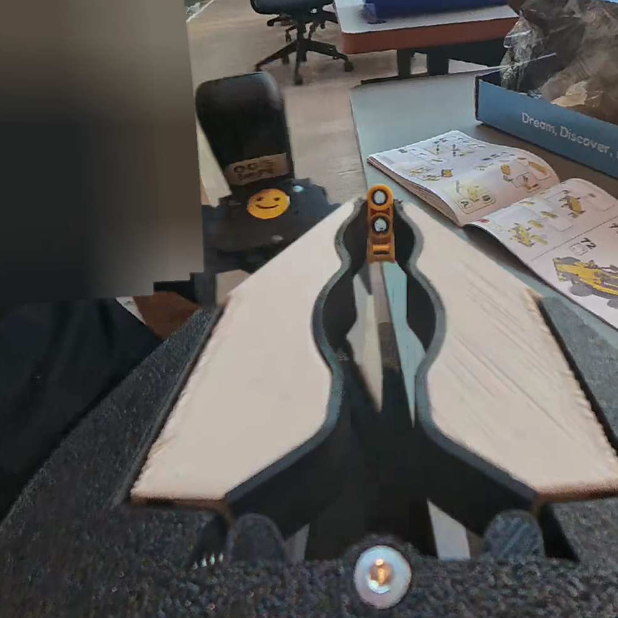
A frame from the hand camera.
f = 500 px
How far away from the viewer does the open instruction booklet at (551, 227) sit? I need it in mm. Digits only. 398
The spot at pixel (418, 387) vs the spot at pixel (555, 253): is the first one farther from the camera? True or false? False
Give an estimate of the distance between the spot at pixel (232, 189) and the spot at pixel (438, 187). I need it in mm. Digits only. 234
